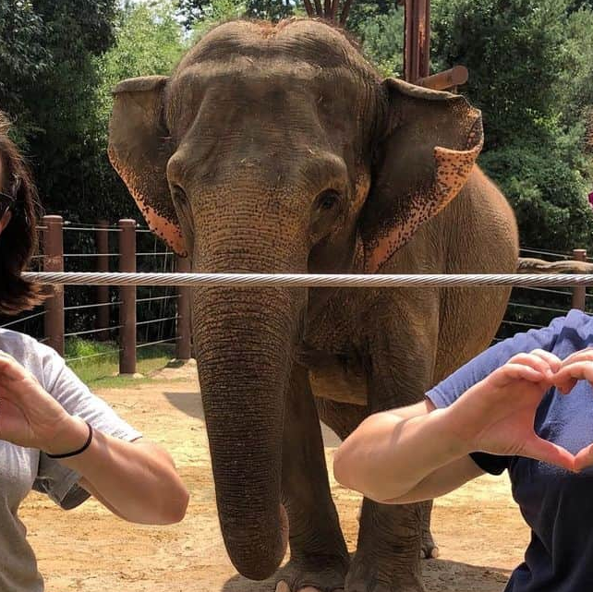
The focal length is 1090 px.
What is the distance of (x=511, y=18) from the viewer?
20292 mm

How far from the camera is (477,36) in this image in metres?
20.5

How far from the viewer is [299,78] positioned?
4.03 m

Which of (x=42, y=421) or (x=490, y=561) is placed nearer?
(x=42, y=421)

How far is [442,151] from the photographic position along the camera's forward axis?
429 cm

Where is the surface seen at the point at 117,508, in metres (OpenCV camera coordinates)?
(-0.27, 0.33, 1.67)

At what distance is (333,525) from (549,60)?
17103mm

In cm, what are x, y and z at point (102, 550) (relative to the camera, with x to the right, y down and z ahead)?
(-96, 126, 535)

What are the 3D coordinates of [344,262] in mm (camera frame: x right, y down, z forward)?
(188, -130, 4320)

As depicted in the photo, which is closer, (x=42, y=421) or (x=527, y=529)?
(x=42, y=421)

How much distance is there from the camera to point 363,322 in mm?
4577

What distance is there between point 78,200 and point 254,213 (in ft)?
53.1

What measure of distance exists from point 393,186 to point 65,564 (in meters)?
2.34

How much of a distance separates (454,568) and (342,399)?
99cm

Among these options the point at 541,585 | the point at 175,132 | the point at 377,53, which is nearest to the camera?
the point at 541,585

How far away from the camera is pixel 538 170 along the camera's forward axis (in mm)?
19750

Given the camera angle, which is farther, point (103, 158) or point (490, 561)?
point (103, 158)

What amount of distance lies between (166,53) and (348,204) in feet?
73.6

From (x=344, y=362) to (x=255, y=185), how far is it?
1350 millimetres

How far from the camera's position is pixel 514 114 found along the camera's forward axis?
20589 millimetres

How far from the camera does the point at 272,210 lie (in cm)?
370

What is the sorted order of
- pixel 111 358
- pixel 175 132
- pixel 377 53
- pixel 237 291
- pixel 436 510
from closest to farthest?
1. pixel 237 291
2. pixel 175 132
3. pixel 436 510
4. pixel 111 358
5. pixel 377 53

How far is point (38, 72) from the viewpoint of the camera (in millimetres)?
17390
